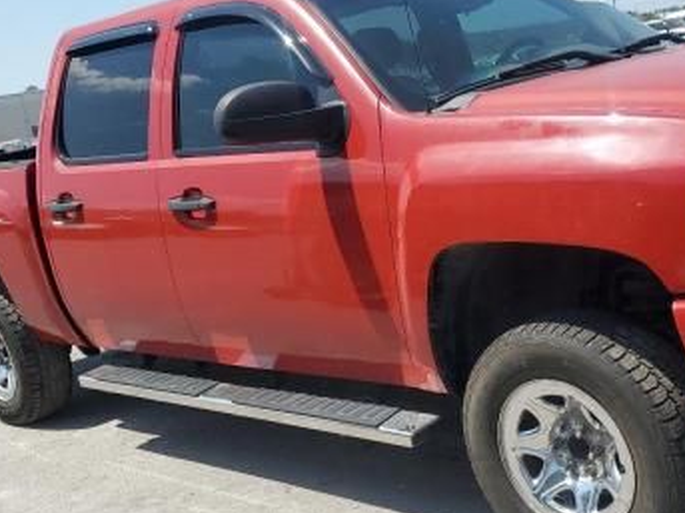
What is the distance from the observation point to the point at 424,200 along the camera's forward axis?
3.31 metres

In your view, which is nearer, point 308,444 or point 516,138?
point 516,138

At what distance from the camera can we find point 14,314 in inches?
230

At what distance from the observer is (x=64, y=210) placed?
5.00m

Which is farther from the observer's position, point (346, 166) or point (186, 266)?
point (186, 266)

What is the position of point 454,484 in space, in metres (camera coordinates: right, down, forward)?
(0.44, 0.91, 4.24)

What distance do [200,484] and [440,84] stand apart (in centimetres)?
215

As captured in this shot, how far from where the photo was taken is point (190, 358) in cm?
475

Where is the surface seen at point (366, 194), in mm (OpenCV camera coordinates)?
(80, -201, 3567)

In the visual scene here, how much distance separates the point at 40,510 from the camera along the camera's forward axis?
4.85 m

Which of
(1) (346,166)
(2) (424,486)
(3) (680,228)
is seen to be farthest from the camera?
(2) (424,486)

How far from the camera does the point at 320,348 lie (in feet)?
13.2

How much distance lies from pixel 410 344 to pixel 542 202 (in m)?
0.86

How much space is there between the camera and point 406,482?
435 centimetres

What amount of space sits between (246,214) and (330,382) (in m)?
0.88

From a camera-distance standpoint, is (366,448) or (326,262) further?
(366,448)

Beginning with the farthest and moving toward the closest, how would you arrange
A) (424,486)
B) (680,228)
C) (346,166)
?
(424,486)
(346,166)
(680,228)

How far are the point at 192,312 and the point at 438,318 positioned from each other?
4.45ft

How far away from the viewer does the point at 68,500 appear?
4.90m

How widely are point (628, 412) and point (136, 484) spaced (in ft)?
8.90

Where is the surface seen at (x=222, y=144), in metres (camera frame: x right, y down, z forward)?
(-0.45, -0.42, 4.20)

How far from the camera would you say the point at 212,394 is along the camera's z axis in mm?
4492

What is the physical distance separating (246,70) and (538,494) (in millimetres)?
1948
